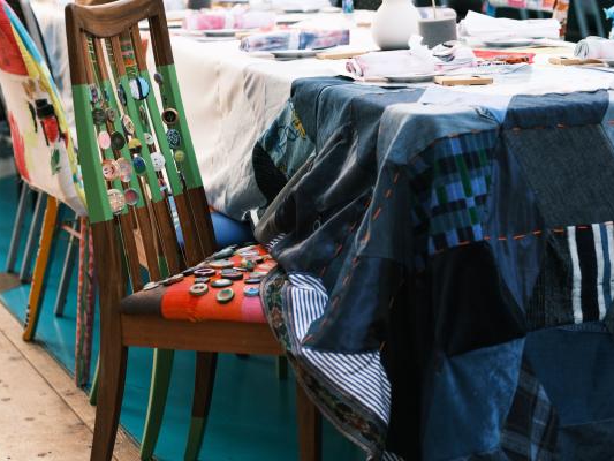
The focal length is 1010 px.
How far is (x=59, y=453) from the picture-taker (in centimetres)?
218

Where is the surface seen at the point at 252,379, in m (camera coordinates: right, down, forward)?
(-0.14, 0.37, 2.53)

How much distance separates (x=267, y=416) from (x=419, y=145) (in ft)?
3.66

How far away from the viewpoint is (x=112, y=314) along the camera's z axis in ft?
5.62

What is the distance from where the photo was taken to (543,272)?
1.46 m

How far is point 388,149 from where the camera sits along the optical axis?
4.66 feet

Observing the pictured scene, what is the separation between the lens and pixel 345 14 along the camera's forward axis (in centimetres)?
307

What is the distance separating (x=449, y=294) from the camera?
4.56 ft

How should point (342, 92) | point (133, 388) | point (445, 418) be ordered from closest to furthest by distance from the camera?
1. point (445, 418)
2. point (342, 92)
3. point (133, 388)

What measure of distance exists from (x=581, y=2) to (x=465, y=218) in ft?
8.91

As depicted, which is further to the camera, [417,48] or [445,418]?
[417,48]

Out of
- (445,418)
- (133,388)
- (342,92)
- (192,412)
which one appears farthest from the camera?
(133,388)

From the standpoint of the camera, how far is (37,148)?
2338 mm

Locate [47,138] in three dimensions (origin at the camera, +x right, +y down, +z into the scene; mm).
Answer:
(-581, -205, 2266)

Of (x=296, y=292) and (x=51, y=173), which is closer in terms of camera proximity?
(x=296, y=292)

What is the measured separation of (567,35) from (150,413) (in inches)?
90.9

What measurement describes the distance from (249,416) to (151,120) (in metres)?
0.82

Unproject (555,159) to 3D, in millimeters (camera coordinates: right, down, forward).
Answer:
(357, -102, 1454)

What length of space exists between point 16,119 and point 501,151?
137 centimetres

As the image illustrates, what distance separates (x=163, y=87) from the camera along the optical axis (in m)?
1.91

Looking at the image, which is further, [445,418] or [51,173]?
[51,173]

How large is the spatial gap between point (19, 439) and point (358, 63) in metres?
1.14

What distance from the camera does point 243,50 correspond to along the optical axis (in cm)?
234
